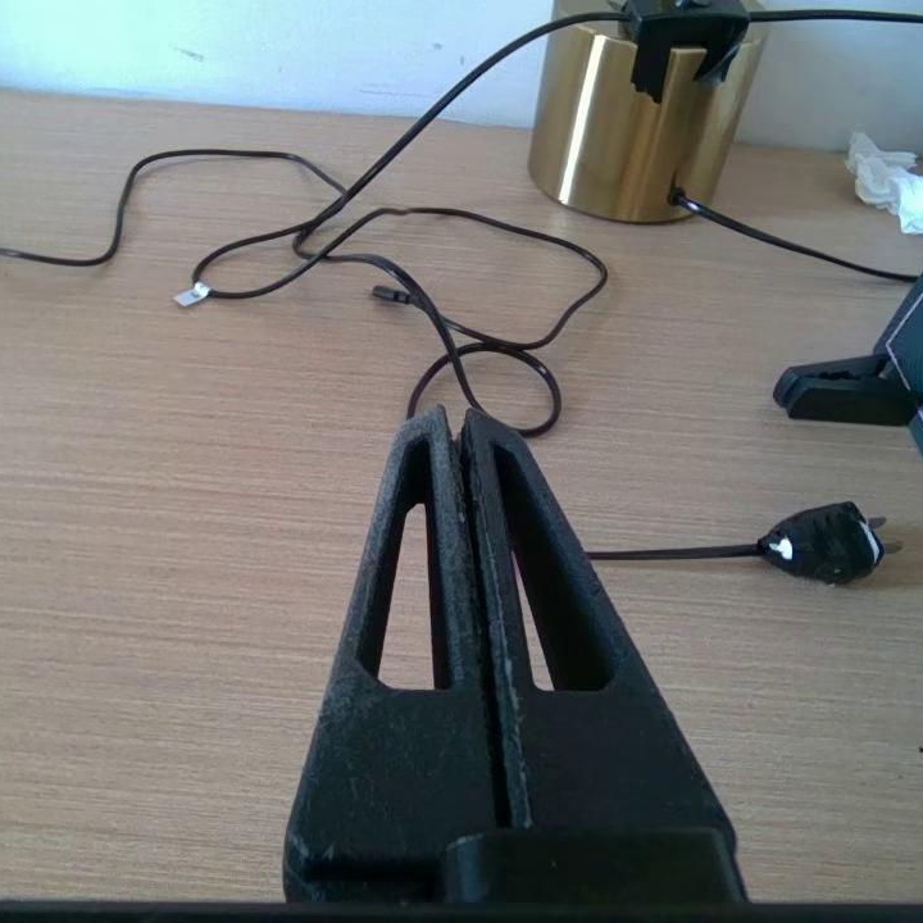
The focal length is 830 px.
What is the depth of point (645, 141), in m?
0.453
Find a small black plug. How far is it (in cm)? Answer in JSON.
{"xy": [824, 546], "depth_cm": 32.0}
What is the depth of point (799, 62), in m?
0.525
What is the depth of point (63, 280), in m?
0.432
